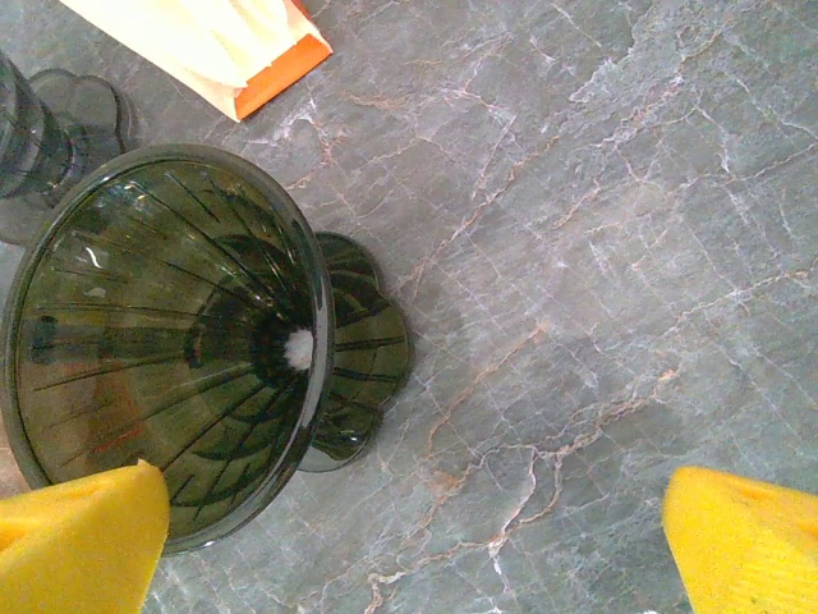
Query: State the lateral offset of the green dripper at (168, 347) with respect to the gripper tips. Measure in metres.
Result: left: 0.086 metres
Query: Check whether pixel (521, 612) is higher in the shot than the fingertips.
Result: no
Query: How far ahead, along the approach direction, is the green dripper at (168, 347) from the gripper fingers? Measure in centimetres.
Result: 8.0 centimetres
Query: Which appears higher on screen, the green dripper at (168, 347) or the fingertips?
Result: the green dripper at (168, 347)
